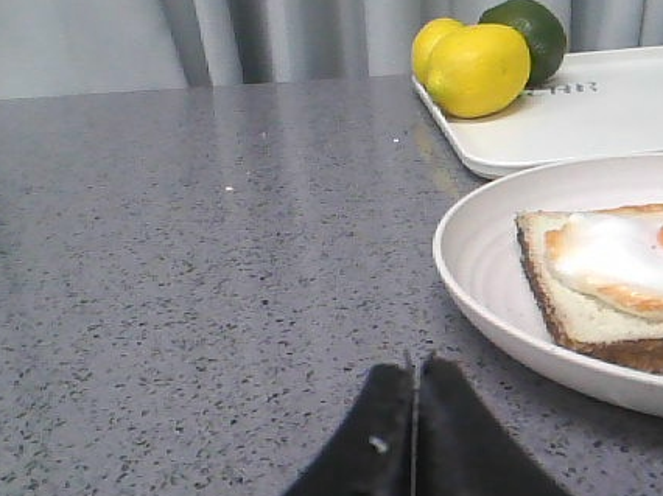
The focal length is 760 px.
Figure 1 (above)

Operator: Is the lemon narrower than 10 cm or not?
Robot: yes
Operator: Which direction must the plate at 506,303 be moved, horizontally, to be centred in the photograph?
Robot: left
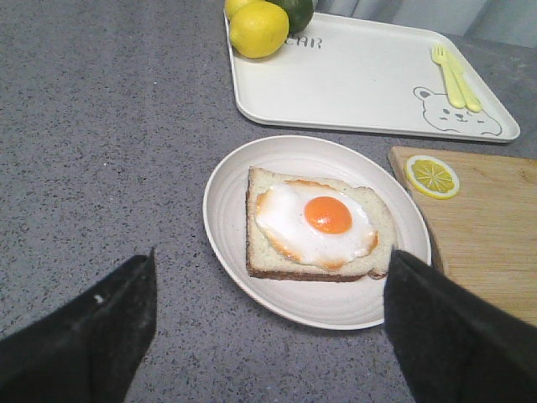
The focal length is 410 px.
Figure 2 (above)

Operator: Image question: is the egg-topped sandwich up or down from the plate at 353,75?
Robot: down
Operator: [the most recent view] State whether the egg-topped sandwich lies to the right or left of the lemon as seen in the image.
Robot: left
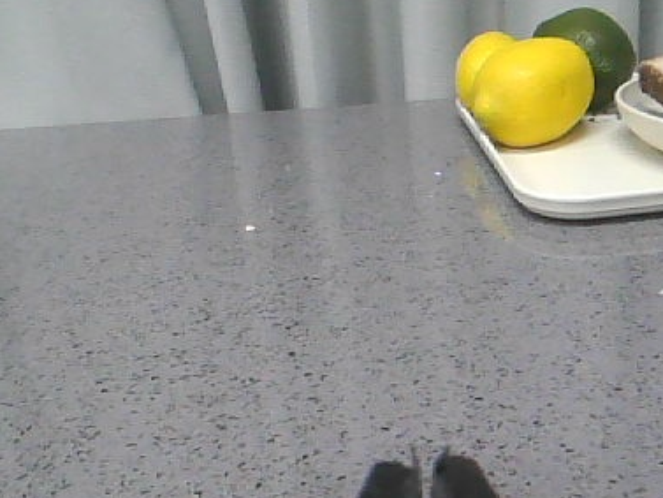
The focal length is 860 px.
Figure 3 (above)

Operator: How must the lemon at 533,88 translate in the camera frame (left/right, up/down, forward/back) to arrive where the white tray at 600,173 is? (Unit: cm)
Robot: 3.4 right, 5.3 down, 2.3 back
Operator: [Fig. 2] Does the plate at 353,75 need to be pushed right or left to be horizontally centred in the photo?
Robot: left
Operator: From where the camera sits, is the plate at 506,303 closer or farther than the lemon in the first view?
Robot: closer
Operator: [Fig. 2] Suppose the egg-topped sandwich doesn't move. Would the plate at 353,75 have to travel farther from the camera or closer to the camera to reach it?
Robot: closer
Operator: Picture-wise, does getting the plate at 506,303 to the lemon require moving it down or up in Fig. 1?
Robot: up
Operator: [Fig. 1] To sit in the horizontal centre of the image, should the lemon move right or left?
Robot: left
